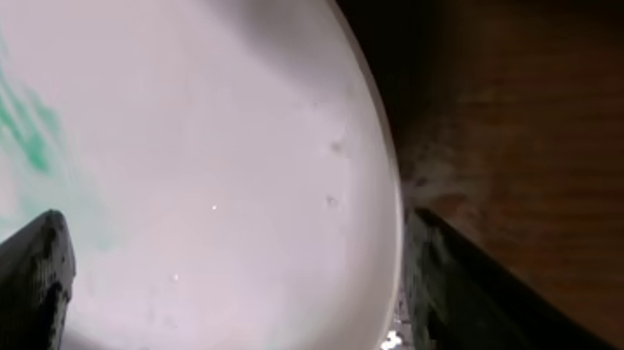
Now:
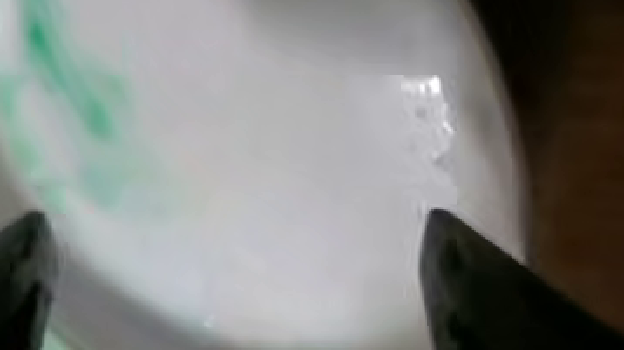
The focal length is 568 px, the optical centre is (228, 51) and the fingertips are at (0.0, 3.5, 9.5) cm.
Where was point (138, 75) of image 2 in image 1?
[74, 104]
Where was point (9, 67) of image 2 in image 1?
out of view
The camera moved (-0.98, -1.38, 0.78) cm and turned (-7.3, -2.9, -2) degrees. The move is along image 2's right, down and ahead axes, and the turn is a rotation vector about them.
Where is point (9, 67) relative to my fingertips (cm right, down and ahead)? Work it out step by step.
Same point in image 1: out of view, so can't triangulate
Depth by eye: about 19.8 cm
Right of the camera = (x - centre x) * depth / focal length = (9 - 228) * 19.8 / 568 = -7.6 cm
Down from the camera = (y - centre y) * depth / focal length = (67 - 51) * 19.8 / 568 = 0.6 cm
Offset = (right, down, depth) - fingertips = (-7.6, 0.6, 19.8) - (0.0, 3.5, 9.5) = (-7.6, -2.9, 10.3) cm
Between the fingers? no
